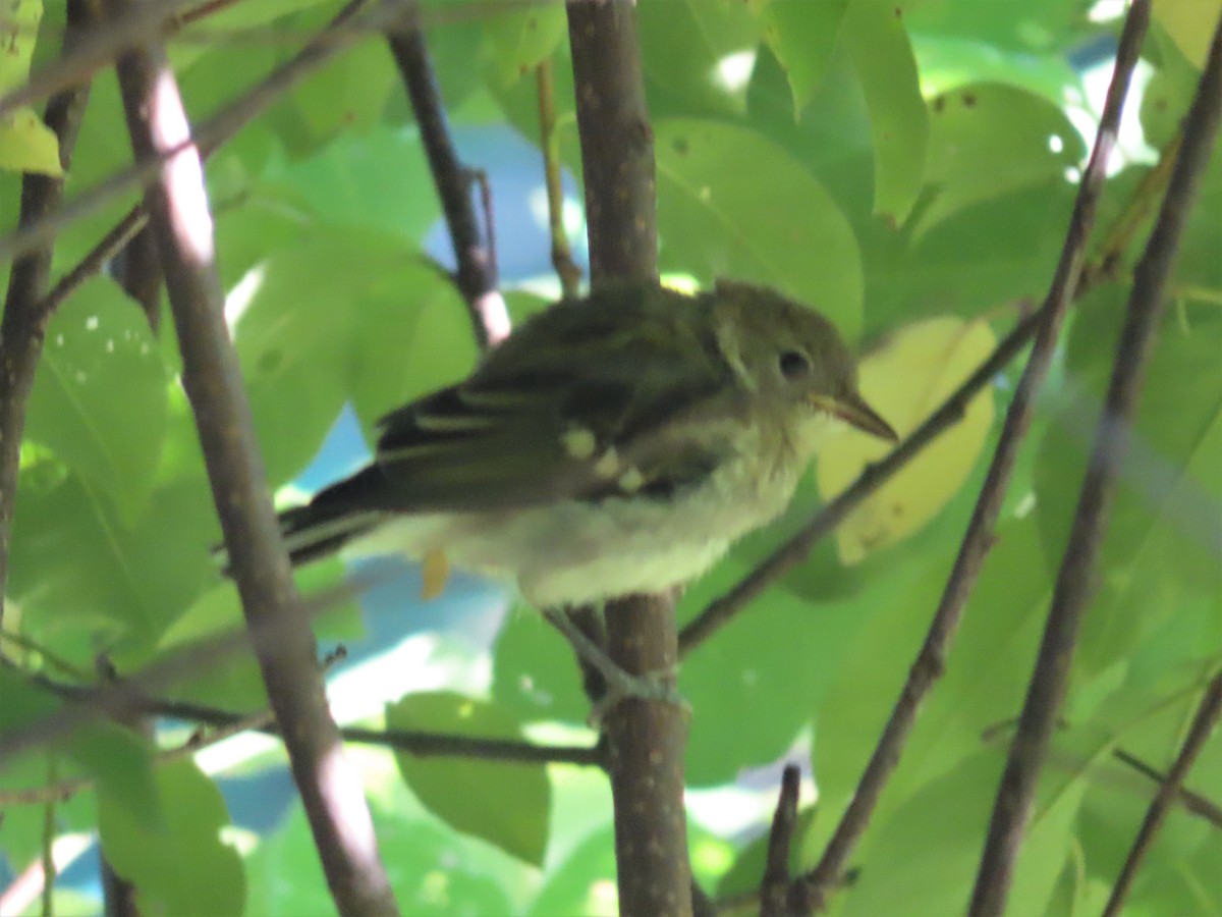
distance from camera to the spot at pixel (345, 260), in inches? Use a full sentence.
The depth of the spot at pixel (345, 260) is 12.5 inches.
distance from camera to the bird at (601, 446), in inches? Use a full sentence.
The depth of the bird at (601, 446) is 12.0 inches.
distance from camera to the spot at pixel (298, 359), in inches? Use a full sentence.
The depth of the spot at pixel (298, 359) is 12.5 inches.
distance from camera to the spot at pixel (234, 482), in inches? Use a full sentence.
The depth of the spot at pixel (234, 482) is 8.9 inches.
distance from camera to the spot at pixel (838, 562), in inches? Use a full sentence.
The depth of the spot at pixel (838, 562) is 12.2 inches.
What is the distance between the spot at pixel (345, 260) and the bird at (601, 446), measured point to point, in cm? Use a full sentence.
The spot at pixel (345, 260) and the bird at (601, 446) are 4.7 centimeters apart.
